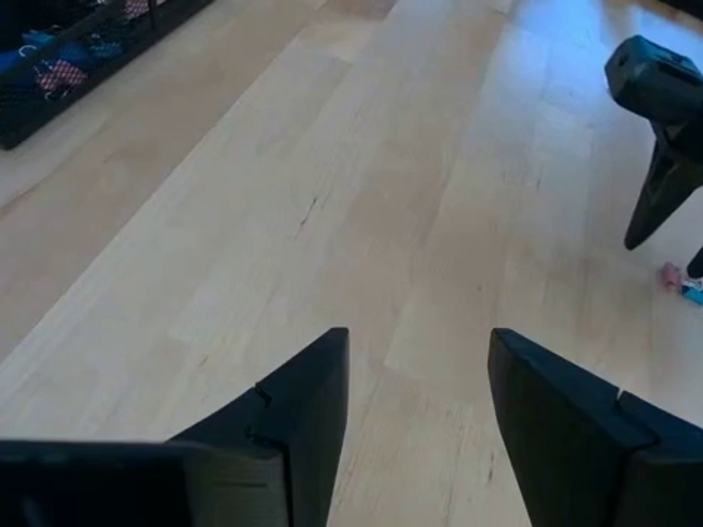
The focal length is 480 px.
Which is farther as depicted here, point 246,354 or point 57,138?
point 57,138

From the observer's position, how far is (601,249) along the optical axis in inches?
11.86

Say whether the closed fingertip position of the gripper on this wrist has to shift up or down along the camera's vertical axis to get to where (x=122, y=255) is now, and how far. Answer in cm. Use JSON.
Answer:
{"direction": "up", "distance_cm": 2.4}

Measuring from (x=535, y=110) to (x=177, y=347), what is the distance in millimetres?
316

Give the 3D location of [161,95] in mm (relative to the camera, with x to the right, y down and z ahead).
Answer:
(-112, -99, 283)

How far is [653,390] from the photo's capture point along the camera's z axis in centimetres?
25.1

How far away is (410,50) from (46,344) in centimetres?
32.0

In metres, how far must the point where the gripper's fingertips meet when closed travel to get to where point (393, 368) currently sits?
0.117

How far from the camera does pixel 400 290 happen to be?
0.812 ft

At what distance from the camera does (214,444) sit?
5.8 centimetres

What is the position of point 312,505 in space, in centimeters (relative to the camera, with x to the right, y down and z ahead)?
(-0.6, 3.8, 7.4)

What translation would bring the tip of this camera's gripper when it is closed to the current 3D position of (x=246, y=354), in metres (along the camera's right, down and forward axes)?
(-0.059, 0.020, 0.101)

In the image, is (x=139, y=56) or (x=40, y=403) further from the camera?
(x=139, y=56)

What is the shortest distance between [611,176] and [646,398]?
6.82 inches

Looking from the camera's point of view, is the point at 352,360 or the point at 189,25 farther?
the point at 189,25

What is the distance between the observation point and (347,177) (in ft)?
0.926

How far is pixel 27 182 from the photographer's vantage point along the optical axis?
23.1 centimetres

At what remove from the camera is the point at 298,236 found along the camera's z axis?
0.251 meters

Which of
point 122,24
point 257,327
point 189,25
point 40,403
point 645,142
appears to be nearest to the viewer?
point 40,403

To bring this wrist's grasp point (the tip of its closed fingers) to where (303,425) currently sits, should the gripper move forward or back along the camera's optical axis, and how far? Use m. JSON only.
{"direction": "back", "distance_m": 0.042}

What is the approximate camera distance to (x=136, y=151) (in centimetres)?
25.6

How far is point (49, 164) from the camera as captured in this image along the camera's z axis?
0.239 m

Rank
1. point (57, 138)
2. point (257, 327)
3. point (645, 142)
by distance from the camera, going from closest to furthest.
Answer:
point (257, 327) → point (57, 138) → point (645, 142)

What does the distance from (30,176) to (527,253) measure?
27.0 centimetres

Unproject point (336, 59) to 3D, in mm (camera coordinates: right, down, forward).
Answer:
(-11, -147, 343)

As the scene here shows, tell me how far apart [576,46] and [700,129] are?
272 mm

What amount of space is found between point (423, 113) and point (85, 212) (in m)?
0.222
